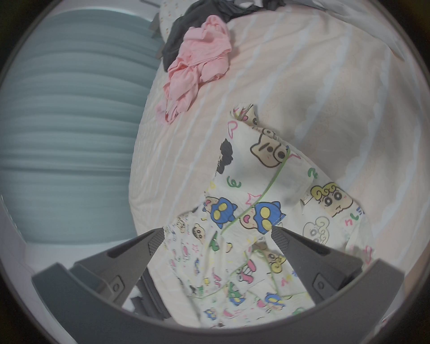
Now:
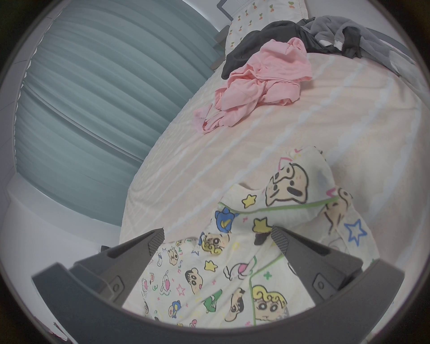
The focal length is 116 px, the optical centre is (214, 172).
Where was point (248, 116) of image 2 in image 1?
[196, 97]
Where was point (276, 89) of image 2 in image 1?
[207, 69]
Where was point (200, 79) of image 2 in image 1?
[151, 72]
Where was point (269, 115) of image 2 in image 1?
[210, 91]
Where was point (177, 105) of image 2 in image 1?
[139, 105]
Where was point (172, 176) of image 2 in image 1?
[159, 169]
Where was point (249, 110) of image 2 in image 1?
[195, 93]
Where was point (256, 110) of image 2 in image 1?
[200, 90]
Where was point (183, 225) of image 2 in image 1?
[180, 199]
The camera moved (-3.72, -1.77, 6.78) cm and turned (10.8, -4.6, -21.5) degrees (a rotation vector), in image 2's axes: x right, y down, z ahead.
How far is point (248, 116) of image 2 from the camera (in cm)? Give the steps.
In image 1: (196, 97)
Lens distortion: too large to triangulate
Depth ≈ 24.1 cm
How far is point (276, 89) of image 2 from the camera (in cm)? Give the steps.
In image 1: (207, 69)
Lens distortion: too large to triangulate
Depth ≈ 17.1 cm
